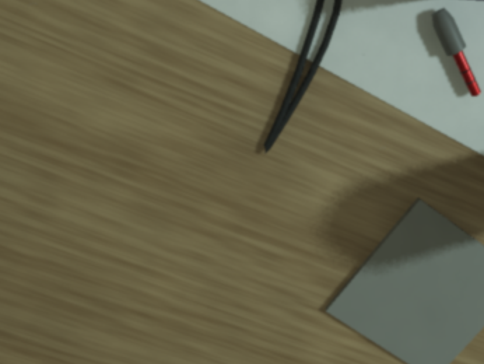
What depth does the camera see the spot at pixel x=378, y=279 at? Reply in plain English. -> From where the picture was taken, the spot at pixel x=378, y=279 is about 38.6 cm away.
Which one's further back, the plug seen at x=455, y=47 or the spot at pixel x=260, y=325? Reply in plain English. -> From the camera's viewpoint, the farther of the plug seen at x=455, y=47 and the spot at pixel x=260, y=325 is the spot at pixel x=260, y=325.
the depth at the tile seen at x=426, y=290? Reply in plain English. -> As far as I can tell, the tile seen at x=426, y=290 is 38.8 cm from the camera.
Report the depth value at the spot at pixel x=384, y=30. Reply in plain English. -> Seen from the camera, the spot at pixel x=384, y=30 lies at a depth of 33.8 cm.
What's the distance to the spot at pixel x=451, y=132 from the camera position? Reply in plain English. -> Looking through the camera, the spot at pixel x=451, y=132 is about 35.7 cm away.
